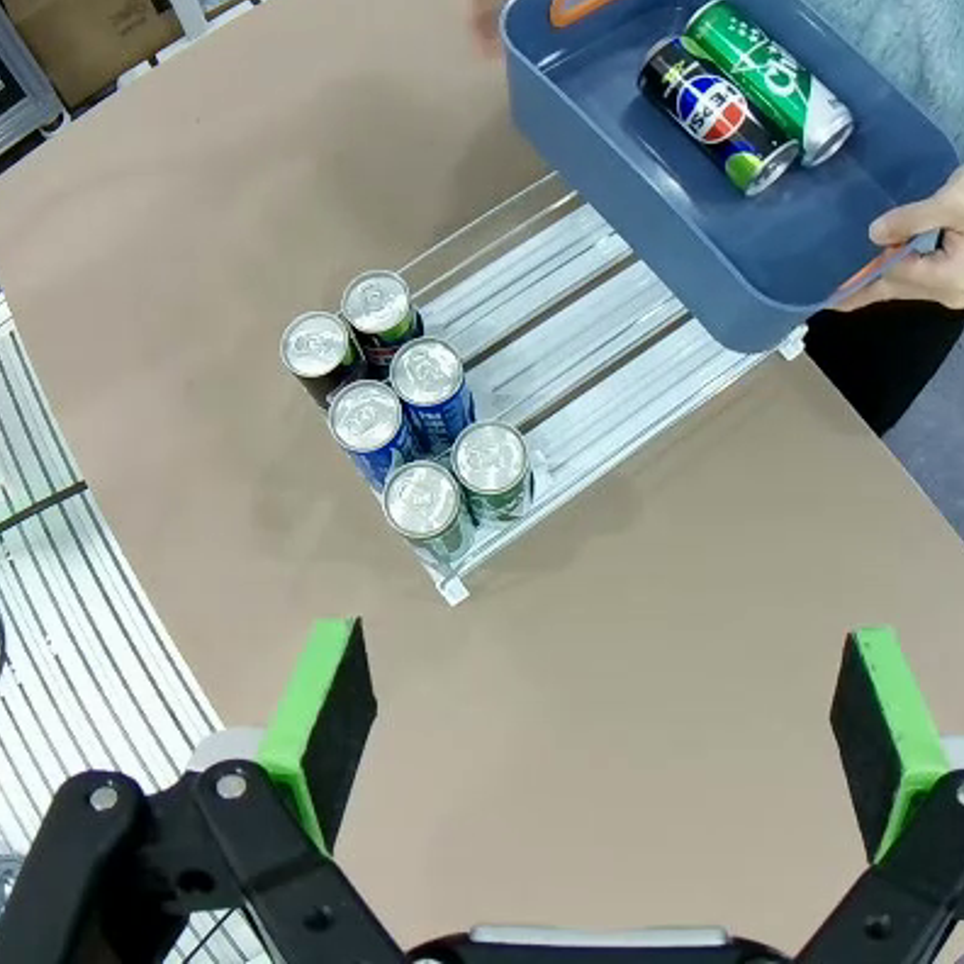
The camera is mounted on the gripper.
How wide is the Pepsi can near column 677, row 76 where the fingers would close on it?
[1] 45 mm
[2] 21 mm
1
